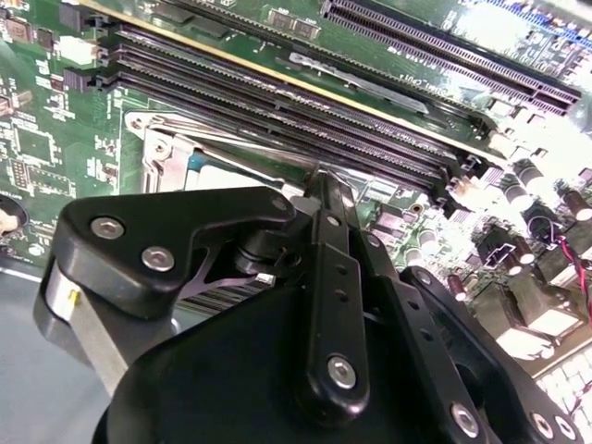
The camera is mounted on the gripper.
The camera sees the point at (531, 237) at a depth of 17 cm.
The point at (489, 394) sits 9 cm from the camera.
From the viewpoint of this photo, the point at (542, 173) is 15 cm away.
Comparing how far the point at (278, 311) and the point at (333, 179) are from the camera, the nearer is the point at (278, 311).
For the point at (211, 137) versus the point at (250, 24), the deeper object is the point at (211, 137).
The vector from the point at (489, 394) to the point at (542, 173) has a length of 10 cm.
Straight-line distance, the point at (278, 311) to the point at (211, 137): 9 cm.
